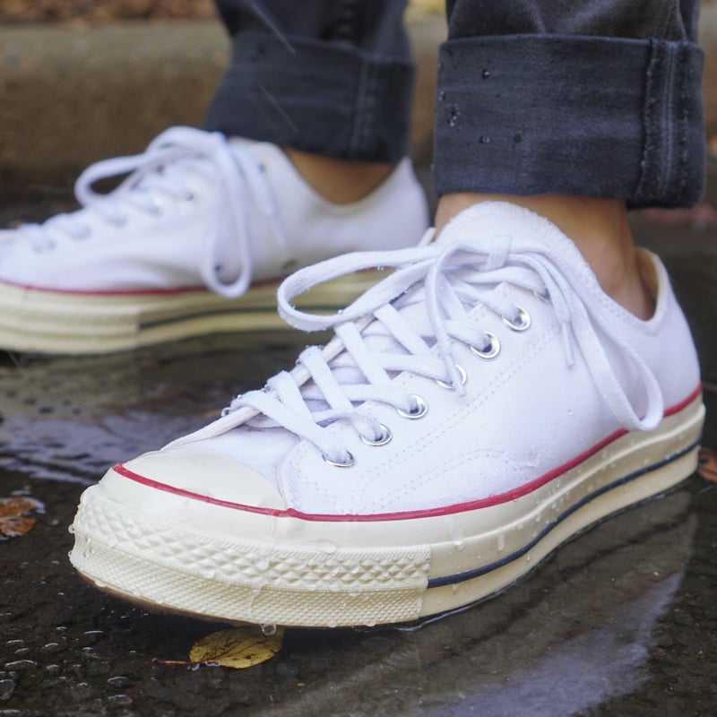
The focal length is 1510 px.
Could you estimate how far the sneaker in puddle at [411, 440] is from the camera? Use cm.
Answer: 61.7 centimeters.
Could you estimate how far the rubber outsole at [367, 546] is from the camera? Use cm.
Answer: 59.4 centimeters.
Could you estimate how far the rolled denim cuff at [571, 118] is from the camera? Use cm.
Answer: 66.0 centimeters.
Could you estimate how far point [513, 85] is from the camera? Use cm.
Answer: 66.4 centimeters.
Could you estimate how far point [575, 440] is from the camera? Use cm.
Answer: 65.7 centimeters.
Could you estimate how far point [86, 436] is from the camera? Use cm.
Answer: 78.4 centimeters.
